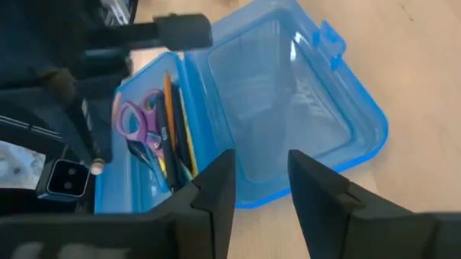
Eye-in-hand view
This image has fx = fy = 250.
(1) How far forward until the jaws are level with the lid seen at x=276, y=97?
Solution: Still 14.5 centimeters.
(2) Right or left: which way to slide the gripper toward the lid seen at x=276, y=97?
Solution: Looks like right.
